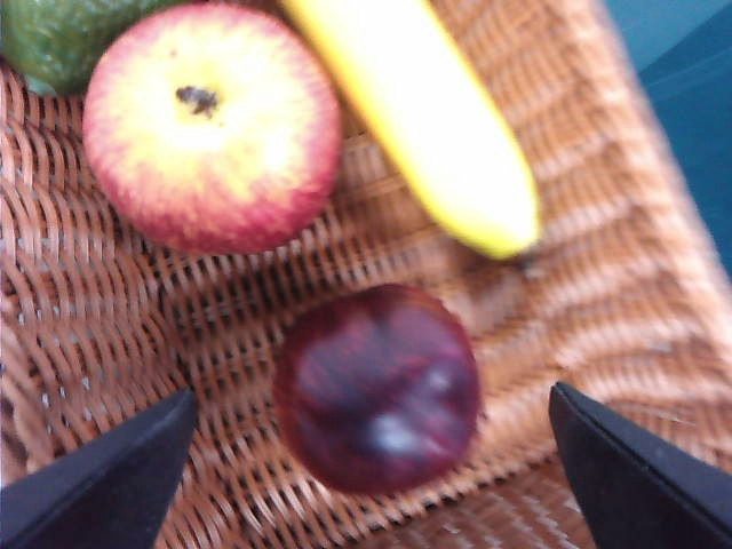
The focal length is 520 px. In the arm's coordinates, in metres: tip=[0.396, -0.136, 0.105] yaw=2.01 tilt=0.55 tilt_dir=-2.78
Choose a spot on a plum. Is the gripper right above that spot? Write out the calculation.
Plum: pixel (378, 388)
Spot straight below the gripper: (378, 399)
Error right in the image ~ 0.000 m
Error up in the image ~ 0.002 m
Image right, in the arm's axes = (cos(yaw), sin(yaw)) = (cos(2.01), sin(2.01)) = (-0.425, 0.905)
Image up, in the arm's axes = (-sin(yaw), cos(yaw)) = (-0.905, -0.425)
Move = error right * image right + error up * image up = 0.000 * (-0.425, 0.905) + 0.002 * (-0.905, -0.425) = (-0.002, -0.001) m
Target = tip + move = (0.396, -0.136) + (-0.002, -0.001) = (0.394, -0.137) m
Distance to move = sqrt((-0.002)**2 + (-0.001)**2) = 0.002 m
Lined up (within 0.02 m)? 0.002 < 0.02, so yes
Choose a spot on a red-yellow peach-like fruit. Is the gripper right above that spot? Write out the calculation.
Red-yellow peach-like fruit: pixel (212, 125)
Spot straight below the gripper: (378, 399)
Error right in the image ~ -0.041 m
Error up in the image ~ 0.066 m
Image right, in the arm's axes = (cos(yaw), sin(yaw)) = (cos(2.01), sin(2.01)) = (-0.425, 0.905)
Image up, in the arm's axes = (-sin(yaw), cos(yaw)) = (-0.905, -0.425)
Move = error right * image right + error up * image up = -0.041 * (-0.425, 0.905) + 0.066 * (-0.905, -0.425) = (-0.042, -0.065) m
Target = tip + move = (0.396, -0.136) + (-0.042, -0.065) = (0.354, -0.201) m
Distance to move = sqrt((-0.042)**2 + (-0.065)**2) = 0.077 m
Lined up (within 0.02 m)? 0.077 >= 0.02, so no
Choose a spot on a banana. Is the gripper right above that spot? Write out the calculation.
Banana: pixel (418, 114)
Spot straight below the gripper: (378, 399)
Error right in the image ~ 0.014 m
Error up in the image ~ 0.083 m
Image right, in the arm's axes = (cos(yaw), sin(yaw)) = (cos(2.01), sin(2.01)) = (-0.425, 0.905)
Image up, in the arm's axes = (-sin(yaw), cos(yaw)) = (-0.905, -0.425)
Move = error right * image right + error up * image up = 0.014 * (-0.425, 0.905) + 0.083 * (-0.905, -0.425) = (-0.081, -0.023) m
Target = tip + move = (0.396, -0.136) + (-0.081, -0.023) = (0.315, -0.159) m
Distance to move = sqrt((-0.081)**2 + (-0.023)**2) = 0.084 m
Lined up (within 0.02 m)? 0.084 >= 0.02, so no
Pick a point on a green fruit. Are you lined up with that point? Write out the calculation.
Green fruit: pixel (57, 34)
Spot straight below the gripper: (378, 399)
Error right in the image ~ -0.092 m
Error up in the image ~ 0.103 m
Image right, in the arm's axes = (cos(yaw), sin(yaw)) = (cos(2.01), sin(2.01)) = (-0.425, 0.905)
Image up, in the arm's axes = (-sin(yaw), cos(yaw)) = (-0.905, -0.425)
Move = error right * image right + error up * image up = -0.092 * (-0.425, 0.905) + 0.103 * (-0.905, -0.425) = (-0.054, -0.127) m
Target = tip + move = (0.396, -0.136) + (-0.054, -0.127) = (0.342, -0.263) m
Distance to move = sqrt((-0.054)**2 + (-0.127)**2) = 0.138 m
Lined up (within 0.02 m)? 0.138 >= 0.02, so no
